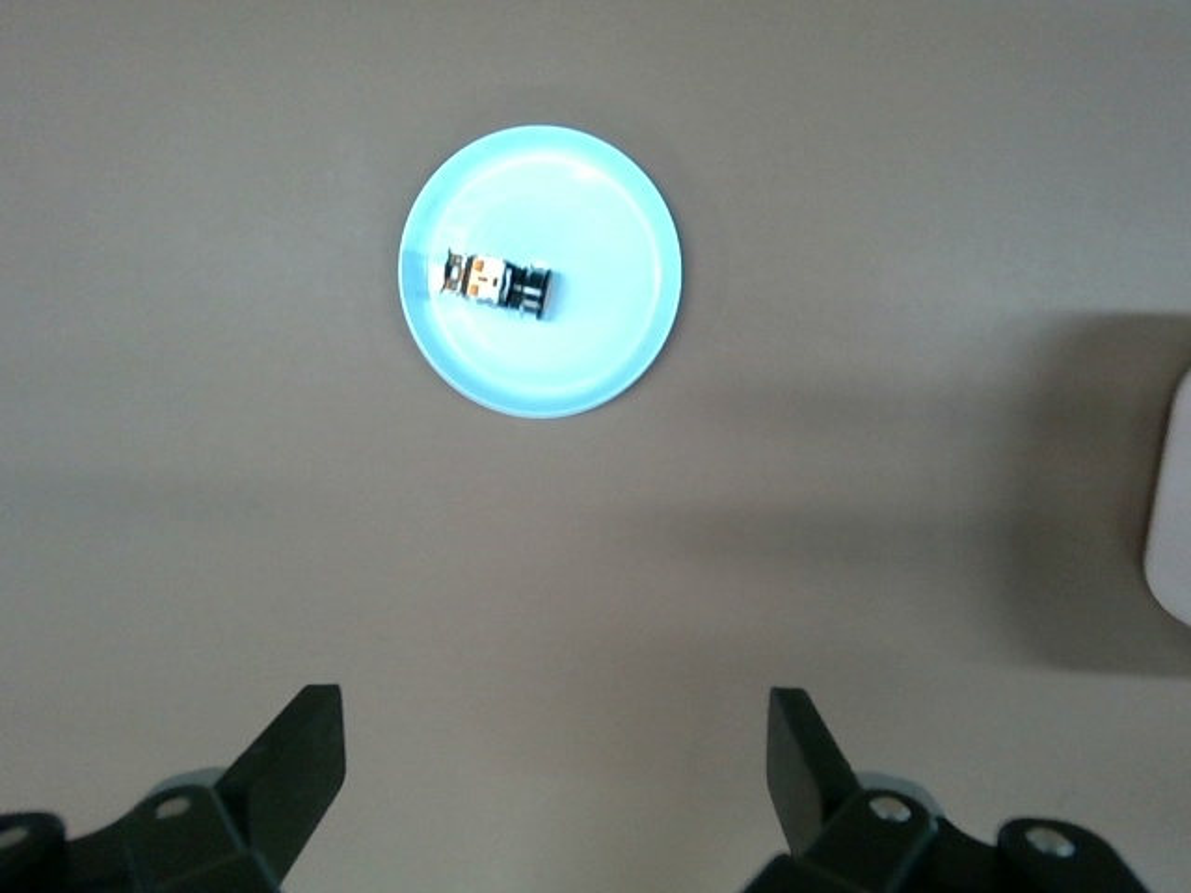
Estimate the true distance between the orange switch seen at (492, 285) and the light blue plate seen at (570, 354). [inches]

2.8 in

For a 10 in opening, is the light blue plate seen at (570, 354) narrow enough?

yes

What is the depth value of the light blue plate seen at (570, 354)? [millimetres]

489 mm

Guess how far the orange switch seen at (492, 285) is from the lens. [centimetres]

45.2 cm

